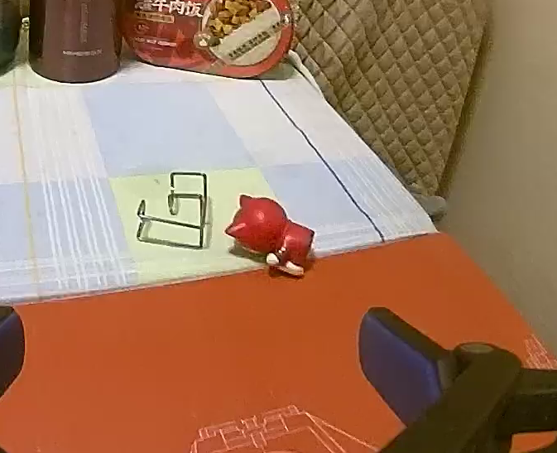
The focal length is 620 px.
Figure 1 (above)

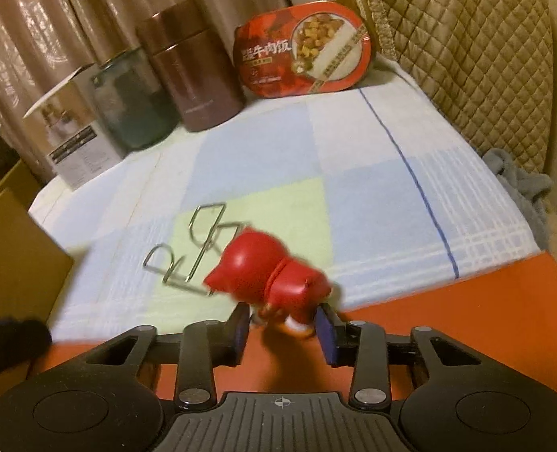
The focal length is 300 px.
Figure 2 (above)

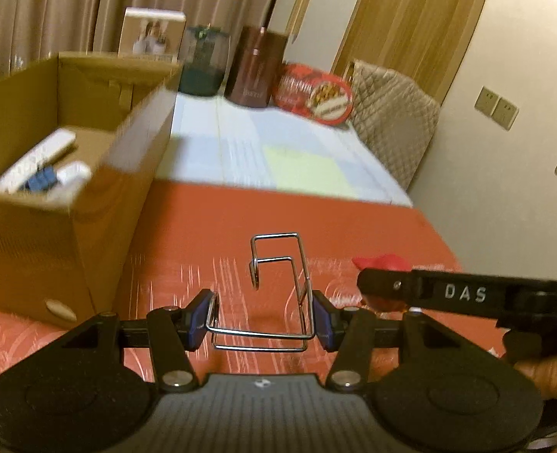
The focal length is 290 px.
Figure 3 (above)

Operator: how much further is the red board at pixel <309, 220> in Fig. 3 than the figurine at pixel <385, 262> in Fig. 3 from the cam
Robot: About 17.9 centimeters.
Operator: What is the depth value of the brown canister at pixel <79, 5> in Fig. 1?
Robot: About 61.1 centimeters.
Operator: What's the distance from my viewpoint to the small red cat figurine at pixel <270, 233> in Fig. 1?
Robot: About 48.8 centimeters.
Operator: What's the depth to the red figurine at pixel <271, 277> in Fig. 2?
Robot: About 16.3 centimeters.
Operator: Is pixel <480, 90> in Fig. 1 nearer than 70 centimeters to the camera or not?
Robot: No.
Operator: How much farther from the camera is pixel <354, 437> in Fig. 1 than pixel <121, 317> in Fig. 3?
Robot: 19.5 centimeters.
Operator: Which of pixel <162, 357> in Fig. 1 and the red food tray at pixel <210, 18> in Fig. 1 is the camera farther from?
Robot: The red food tray at pixel <210, 18> in Fig. 1.
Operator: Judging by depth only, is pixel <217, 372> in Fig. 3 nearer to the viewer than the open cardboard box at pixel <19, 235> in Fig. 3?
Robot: No.
